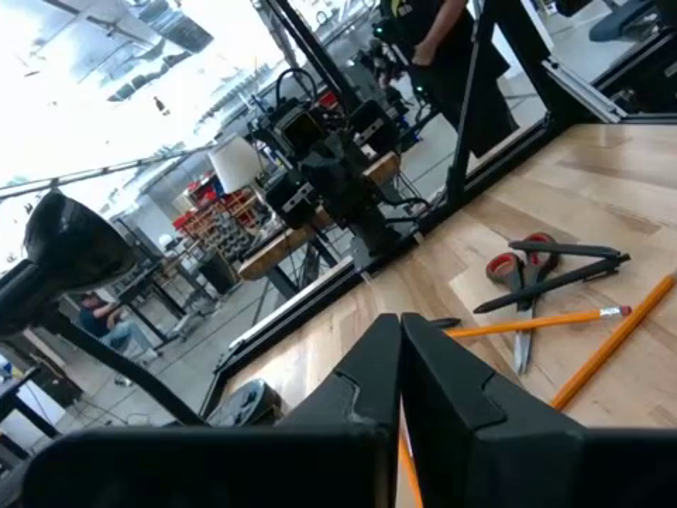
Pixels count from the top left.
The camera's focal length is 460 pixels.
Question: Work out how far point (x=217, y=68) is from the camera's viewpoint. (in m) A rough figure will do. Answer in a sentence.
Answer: Its depth is about 4.8m.

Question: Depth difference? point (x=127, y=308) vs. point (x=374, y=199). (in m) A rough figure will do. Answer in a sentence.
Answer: Point (x=127, y=308) sits 4.4m further back.

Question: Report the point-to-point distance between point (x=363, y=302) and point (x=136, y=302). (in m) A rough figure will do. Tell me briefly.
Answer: 5.1m or so.

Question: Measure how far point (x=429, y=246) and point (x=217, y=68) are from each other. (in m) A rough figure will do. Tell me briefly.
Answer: Around 4.7m, point to point.

